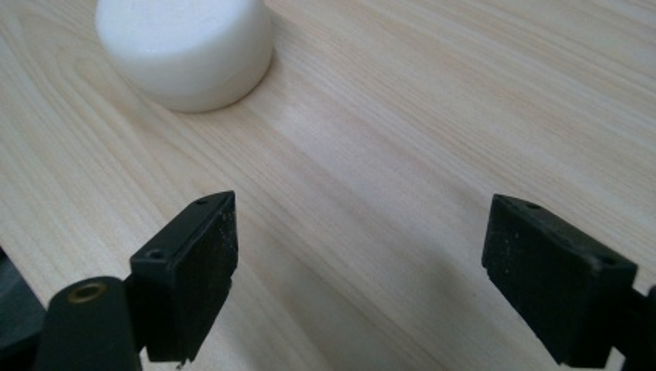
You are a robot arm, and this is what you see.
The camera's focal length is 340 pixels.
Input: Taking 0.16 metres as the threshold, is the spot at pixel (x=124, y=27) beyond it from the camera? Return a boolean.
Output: False
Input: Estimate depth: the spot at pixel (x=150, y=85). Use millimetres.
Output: 126 millimetres
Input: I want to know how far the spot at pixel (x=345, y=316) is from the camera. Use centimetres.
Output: 11.4 centimetres
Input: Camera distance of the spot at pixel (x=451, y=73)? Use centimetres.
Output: 15.0 centimetres
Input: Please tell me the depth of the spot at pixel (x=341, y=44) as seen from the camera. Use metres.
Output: 0.160 metres
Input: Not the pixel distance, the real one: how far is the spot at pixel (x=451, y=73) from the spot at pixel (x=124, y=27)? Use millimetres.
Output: 132 millimetres
